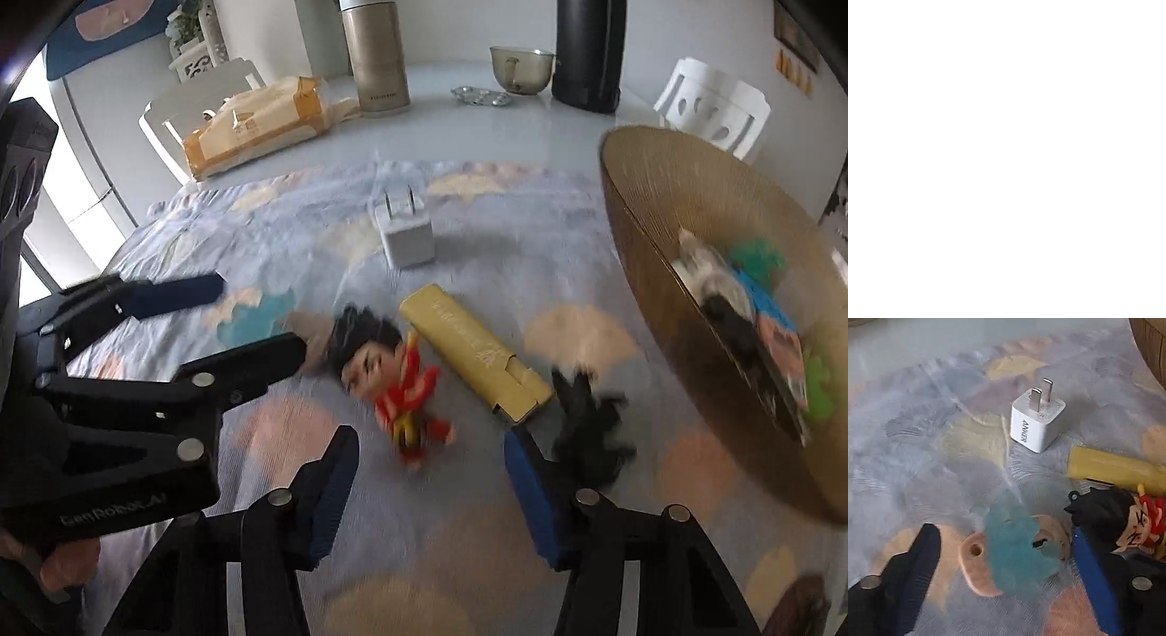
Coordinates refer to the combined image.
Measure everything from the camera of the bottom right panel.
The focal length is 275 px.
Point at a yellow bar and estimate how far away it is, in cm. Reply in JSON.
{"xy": [1125, 469], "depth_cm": 16.1}
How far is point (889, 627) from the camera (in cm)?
6.0
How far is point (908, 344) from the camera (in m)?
0.262
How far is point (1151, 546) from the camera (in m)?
0.128
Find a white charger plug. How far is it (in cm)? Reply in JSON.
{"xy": [1037, 422], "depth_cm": 15.8}
